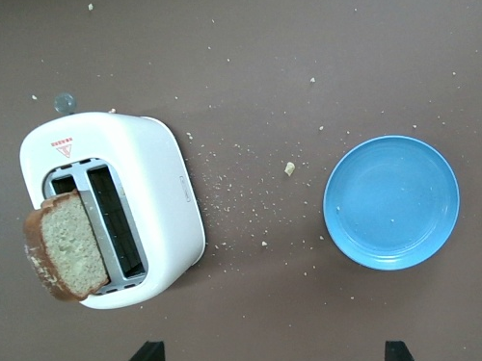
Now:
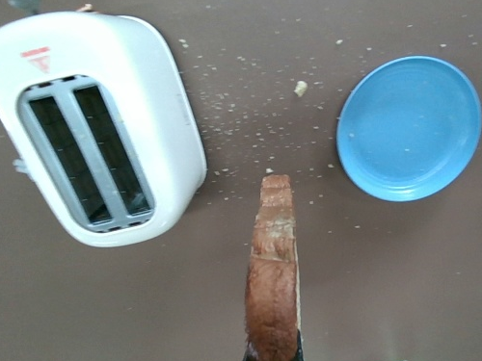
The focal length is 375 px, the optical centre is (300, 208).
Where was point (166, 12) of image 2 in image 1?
[176, 112]
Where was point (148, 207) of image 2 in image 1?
[143, 271]
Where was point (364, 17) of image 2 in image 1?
[342, 107]
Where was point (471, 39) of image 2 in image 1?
[440, 120]
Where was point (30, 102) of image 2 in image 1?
[53, 181]
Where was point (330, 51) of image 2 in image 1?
[314, 136]
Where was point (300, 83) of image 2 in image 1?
[289, 164]
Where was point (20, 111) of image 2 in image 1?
[45, 188]
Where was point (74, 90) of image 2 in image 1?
[88, 171]
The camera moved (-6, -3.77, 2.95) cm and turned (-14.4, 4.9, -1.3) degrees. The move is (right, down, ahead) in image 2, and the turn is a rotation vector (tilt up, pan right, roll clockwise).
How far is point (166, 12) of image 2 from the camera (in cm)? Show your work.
Match in image 1: (176, 112)
Lens distortion: small
Without the rotation = (176, 112) rotated by (14.4, -4.9, 1.3) degrees = (127, -7)
Parallax in x = 127 - 166 = -39 px
Pixels from centre = 127 - 300 = -173 px
Depth = (focal length * move right - pixels from centre * move ahead) / parallax = (375 * (-6) - (-173) * 2.95) / (-39) = (-2250 - (-510.35)) / (-39) = -1739.65 / (-39) = 44.6 cm
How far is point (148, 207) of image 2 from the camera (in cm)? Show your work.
Match in image 1: (143, 271)
Lens distortion: small
Without the rotation = (143, 271) rotated by (14.4, -4.9, 1.3) degrees = (105, 173)
Parallax in x = 105 - 148 = -43 px
Pixels from centre = 105 - 300 = -195 px
Depth = (focal length * move right - pixels from centre * move ahead) / parallax = (375 * (-6) - (-195) * 2.95) / (-43) = (-2250 - (-575.25)) / (-43) = -1674.75 / (-43) = 38.9 cm
